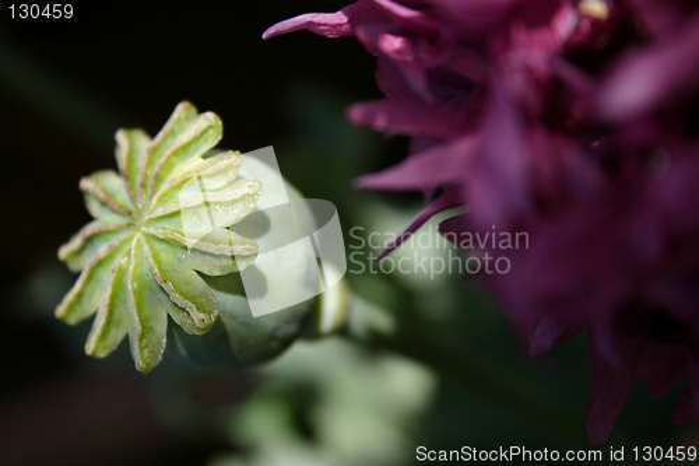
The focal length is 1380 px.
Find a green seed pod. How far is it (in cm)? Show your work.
Position in the image: (171, 251)
Endpoints: (176, 108), (190, 357)
Apparent size = √((190 - 176)² + (357 - 108)²) = 249 px
Real size ≈ 3.4 cm
Distance from the camera = focal length × real size / apparent size = 1380 × 3.4 / 249 = 18.8 cm
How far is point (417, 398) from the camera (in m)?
0.26
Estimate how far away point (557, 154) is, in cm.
14.8
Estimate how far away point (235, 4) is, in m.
0.27
